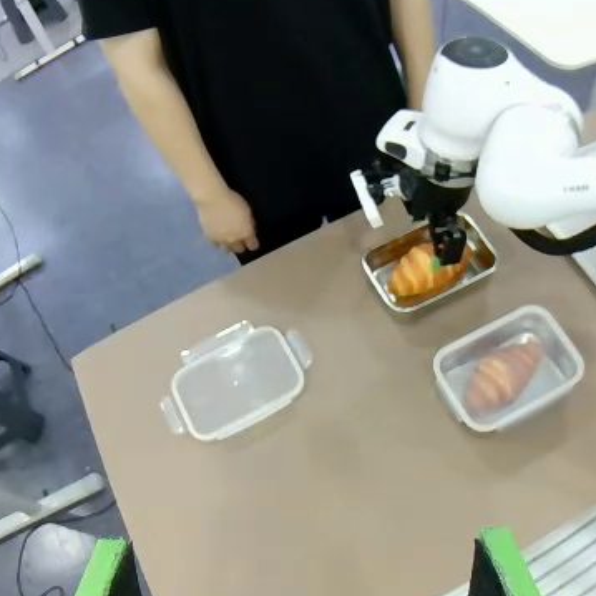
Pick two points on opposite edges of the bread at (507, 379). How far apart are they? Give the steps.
Physical size ≈ 7.3 cm
Edge pixels: (484, 356), (521, 393)
Apparent size = √((521 - 484)² + (393 - 356)²) = 52 px
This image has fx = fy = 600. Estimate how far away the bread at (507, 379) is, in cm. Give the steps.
Depth = focal length · physical size / apparent size = 600 · 7.3 / 52 = 84.2 cm
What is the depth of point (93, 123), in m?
2.542
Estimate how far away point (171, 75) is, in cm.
79.7
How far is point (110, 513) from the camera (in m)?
1.804
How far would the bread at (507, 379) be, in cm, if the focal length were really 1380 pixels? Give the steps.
Depth = focal length · physical size / apparent size = 1380 · 7.3 / 52 = 193.7 cm
